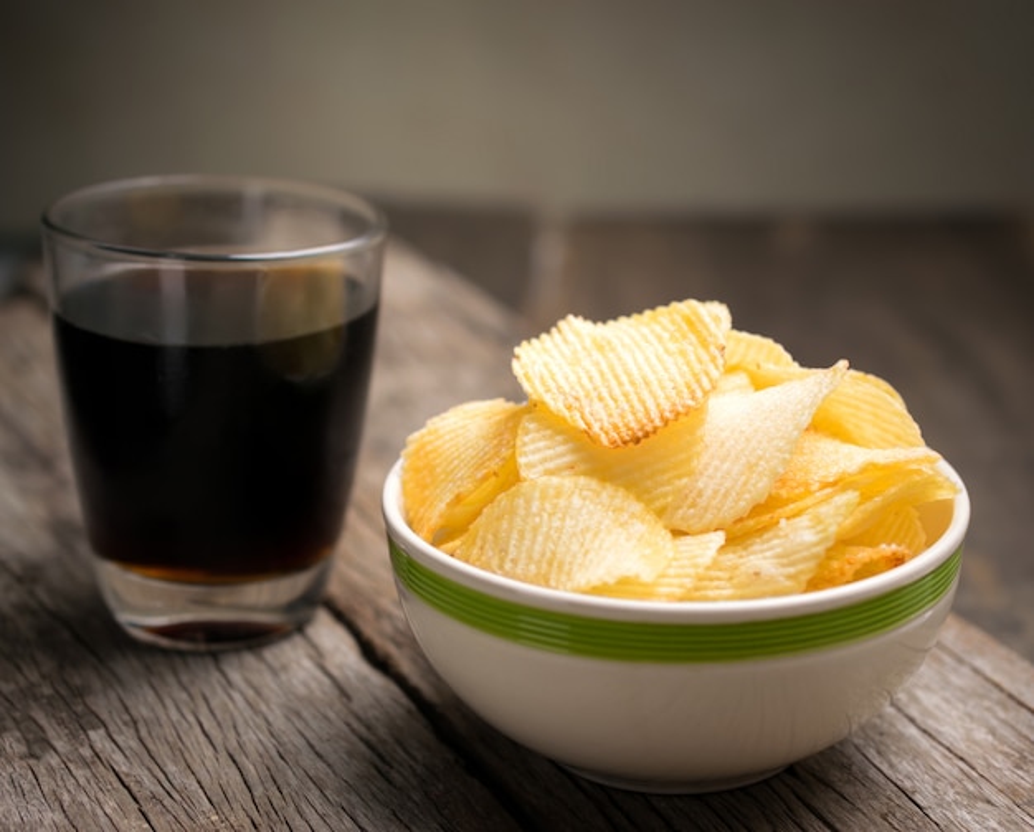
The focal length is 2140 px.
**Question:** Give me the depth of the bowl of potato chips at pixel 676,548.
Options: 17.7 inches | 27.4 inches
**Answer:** 17.7 inches

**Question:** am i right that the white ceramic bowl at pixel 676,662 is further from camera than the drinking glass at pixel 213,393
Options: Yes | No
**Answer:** No

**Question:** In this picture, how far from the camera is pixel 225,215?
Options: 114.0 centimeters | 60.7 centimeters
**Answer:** 60.7 centimeters

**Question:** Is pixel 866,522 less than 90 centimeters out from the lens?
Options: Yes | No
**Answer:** Yes

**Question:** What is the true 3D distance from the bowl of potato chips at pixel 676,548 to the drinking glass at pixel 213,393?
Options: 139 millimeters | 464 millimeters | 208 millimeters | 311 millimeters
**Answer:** 139 millimeters

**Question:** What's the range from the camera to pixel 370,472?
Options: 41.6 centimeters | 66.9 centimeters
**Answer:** 66.9 centimeters

